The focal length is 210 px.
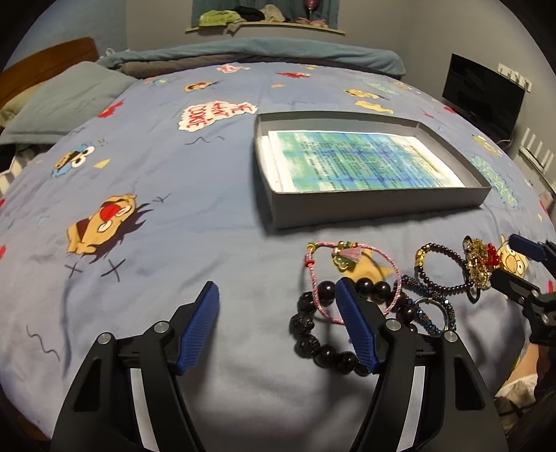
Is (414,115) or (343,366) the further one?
(414,115)

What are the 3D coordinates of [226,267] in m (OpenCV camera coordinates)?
(-0.037, 0.026, 0.147)

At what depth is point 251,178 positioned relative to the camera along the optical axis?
0.22m

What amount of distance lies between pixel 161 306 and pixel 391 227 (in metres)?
0.20

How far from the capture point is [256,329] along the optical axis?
0.12 m

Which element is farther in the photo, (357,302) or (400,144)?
(400,144)

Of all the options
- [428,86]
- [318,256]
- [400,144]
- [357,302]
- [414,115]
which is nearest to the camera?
[357,302]

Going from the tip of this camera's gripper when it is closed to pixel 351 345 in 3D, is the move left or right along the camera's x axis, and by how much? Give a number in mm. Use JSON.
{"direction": "right", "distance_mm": 49}

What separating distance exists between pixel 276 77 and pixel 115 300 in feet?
2.46

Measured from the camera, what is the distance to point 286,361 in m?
0.11

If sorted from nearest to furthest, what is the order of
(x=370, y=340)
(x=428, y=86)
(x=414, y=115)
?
(x=370, y=340) < (x=414, y=115) < (x=428, y=86)

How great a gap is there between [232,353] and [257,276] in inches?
2.17

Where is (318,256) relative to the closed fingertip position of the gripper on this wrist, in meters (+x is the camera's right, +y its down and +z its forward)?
(0.030, -0.015, 0.028)

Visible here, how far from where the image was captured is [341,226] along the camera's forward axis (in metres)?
0.17

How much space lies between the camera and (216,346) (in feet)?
0.37

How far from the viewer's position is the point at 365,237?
169 millimetres

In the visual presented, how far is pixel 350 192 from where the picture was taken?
15.0 cm

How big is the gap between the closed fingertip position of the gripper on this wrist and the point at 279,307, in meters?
0.02

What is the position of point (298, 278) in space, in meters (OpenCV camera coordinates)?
(0.014, 0.034, 0.146)

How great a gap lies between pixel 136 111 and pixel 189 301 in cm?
52.9

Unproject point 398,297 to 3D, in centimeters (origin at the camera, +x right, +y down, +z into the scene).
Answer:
(8.9, 5.0, 13.5)

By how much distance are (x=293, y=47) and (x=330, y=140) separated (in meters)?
1.01

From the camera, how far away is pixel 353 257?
0.15 metres

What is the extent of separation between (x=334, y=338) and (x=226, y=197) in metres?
0.15

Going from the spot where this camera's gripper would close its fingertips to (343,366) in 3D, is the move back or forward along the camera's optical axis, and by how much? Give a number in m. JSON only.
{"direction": "back", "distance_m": 0.022}

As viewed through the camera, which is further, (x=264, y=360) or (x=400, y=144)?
(x=400, y=144)

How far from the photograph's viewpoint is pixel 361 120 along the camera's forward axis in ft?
0.95
